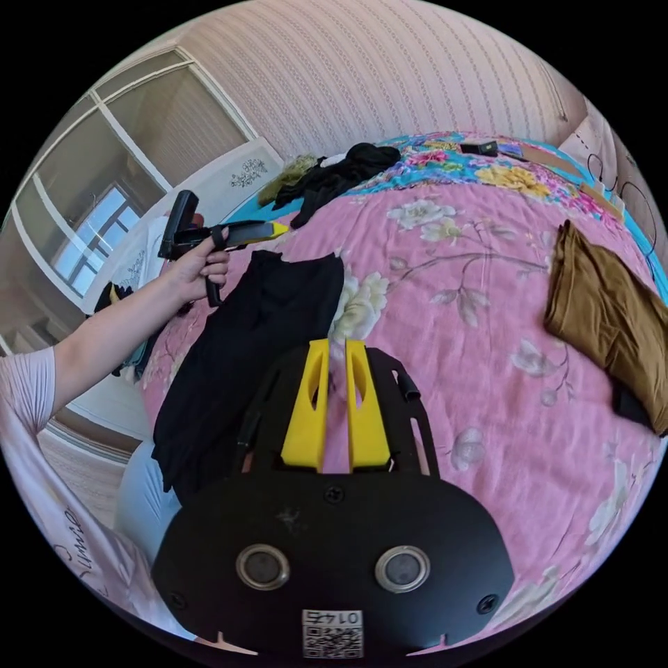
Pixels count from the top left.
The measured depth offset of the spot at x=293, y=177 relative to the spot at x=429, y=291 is 60 cm.
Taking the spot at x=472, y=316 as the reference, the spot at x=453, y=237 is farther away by 5 cm.
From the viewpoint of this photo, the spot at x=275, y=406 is 7 cm away.
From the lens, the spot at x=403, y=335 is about 20 cm away.
